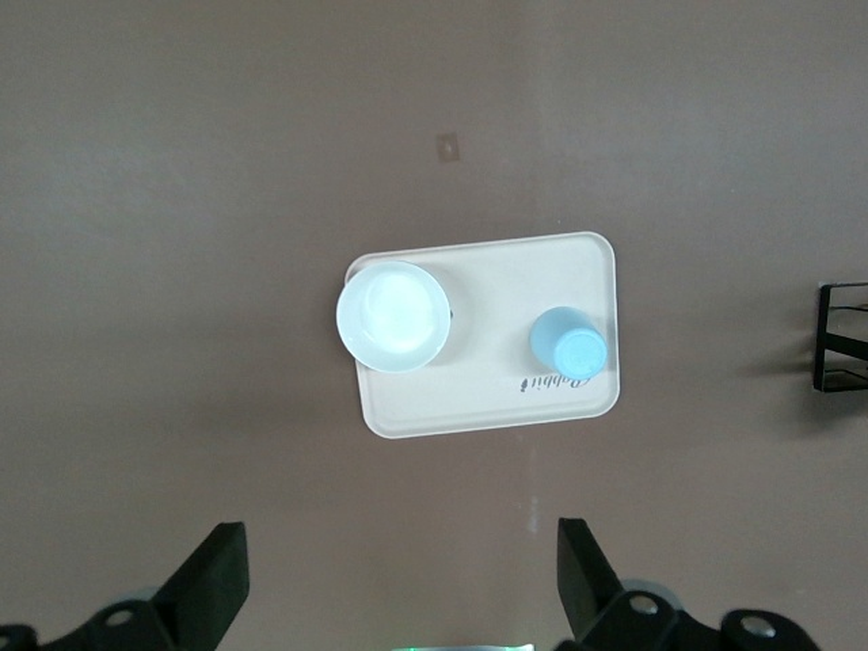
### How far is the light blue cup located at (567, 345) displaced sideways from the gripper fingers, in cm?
Approximately 14.1 cm to the right.

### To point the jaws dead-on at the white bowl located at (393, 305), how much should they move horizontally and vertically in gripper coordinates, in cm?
Move 4.0 cm to the left and 5.3 cm up.

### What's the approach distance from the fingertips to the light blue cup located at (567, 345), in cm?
Approx. 37.2 cm.

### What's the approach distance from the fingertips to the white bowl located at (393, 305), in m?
0.430 m from the fingertips.

